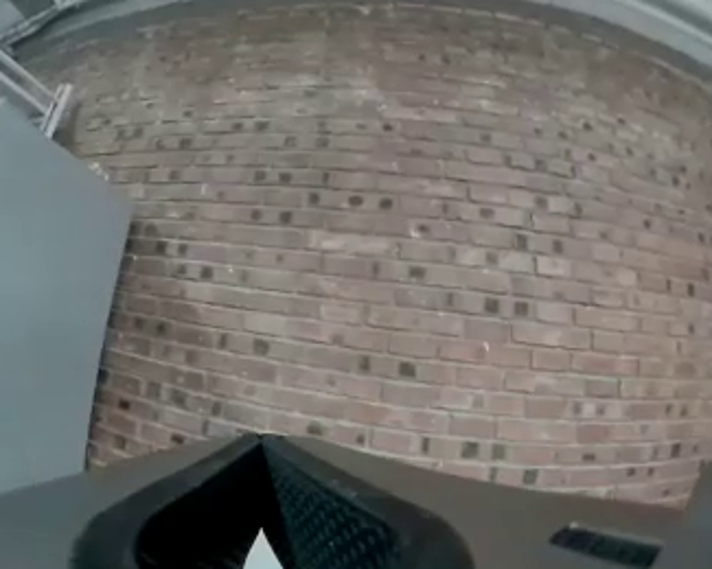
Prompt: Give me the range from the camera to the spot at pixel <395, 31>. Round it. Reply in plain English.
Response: The estimated depth of the spot at pixel <395, 31> from the camera is 99 centimetres.

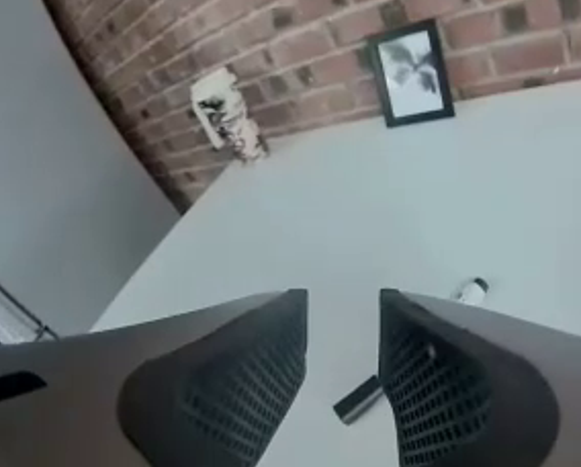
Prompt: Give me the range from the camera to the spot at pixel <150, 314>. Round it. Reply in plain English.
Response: The estimated depth of the spot at pixel <150, 314> from the camera is 41 centimetres.

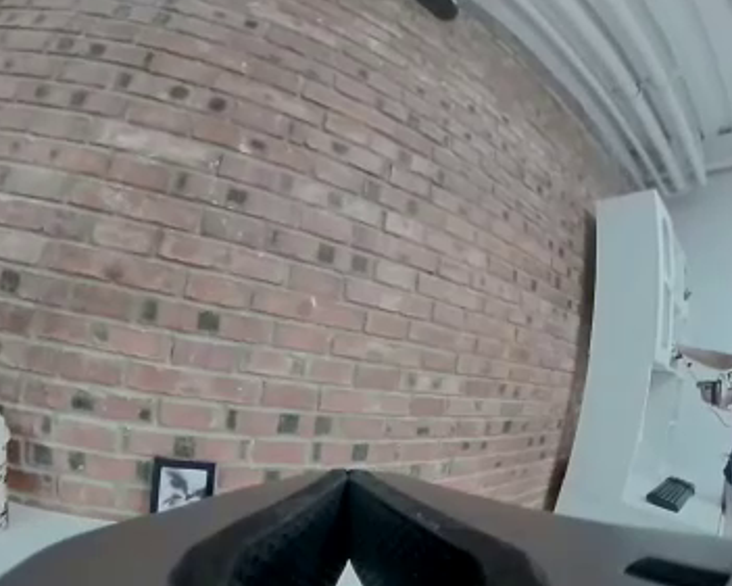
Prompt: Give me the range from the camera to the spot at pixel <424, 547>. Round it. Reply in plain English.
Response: The estimated depth of the spot at pixel <424, 547> from the camera is 6 centimetres.

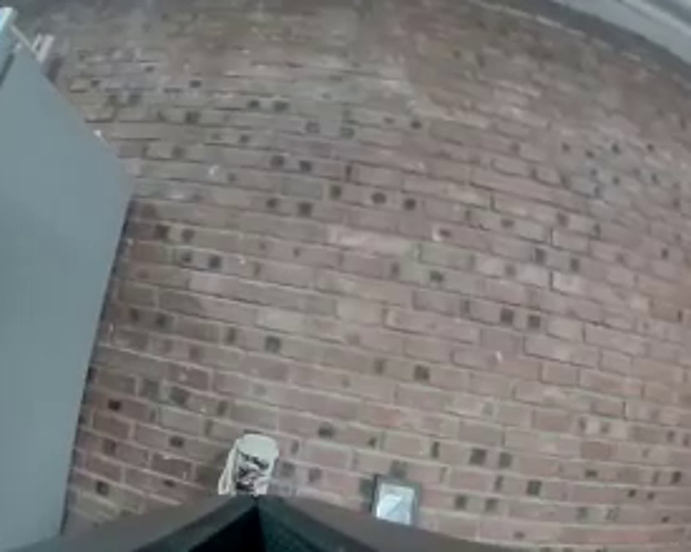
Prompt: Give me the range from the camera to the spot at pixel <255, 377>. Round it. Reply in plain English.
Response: The estimated depth of the spot at pixel <255, 377> from the camera is 84 centimetres.

